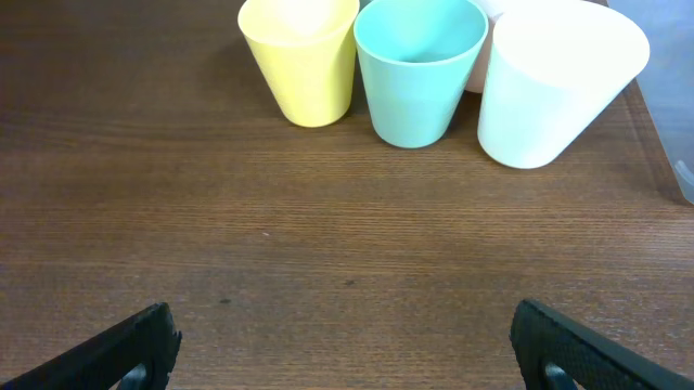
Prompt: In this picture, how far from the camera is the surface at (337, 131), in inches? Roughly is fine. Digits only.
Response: 11

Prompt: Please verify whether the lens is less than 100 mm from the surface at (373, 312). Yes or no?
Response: no

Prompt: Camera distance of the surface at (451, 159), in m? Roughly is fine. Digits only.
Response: 0.26

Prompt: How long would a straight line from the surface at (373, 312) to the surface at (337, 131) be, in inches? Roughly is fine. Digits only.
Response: 6

